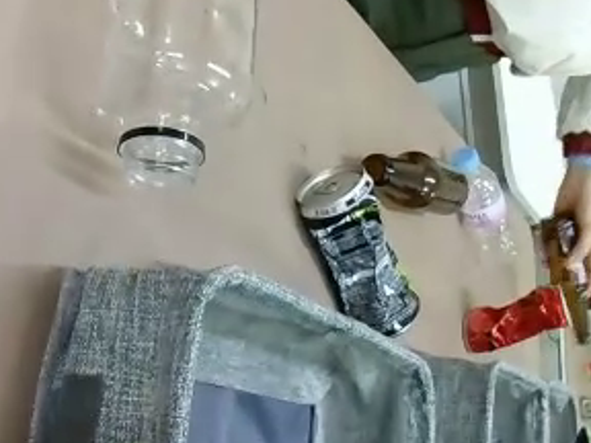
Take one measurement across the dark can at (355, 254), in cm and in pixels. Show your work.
Physical size ≈ 4.7 cm
Endpoints: (328, 266), (387, 242)
Size in the image = sqrt((387 - 328)^2 + (266 - 242)^2) = 64 px
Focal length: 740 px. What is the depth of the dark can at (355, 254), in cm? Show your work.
Distance from the camera = focal length * physical size / size in the image = 740 * 4.7 / 64 = 54.3 cm
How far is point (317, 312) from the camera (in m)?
0.351
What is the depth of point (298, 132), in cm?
54.9
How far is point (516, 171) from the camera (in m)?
1.231
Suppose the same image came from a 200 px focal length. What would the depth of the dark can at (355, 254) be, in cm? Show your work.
Distance from the camera = focal length * physical size / size in the image = 200 * 4.7 / 64 = 14.7 cm
